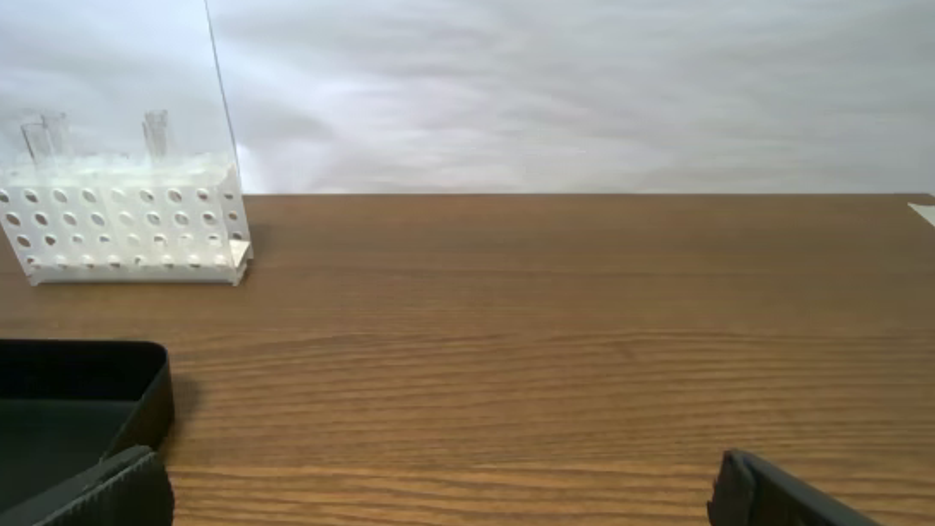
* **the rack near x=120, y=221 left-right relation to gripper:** Left.
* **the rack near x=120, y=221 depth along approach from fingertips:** 13 in.
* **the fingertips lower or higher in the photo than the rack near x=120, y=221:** Lower.
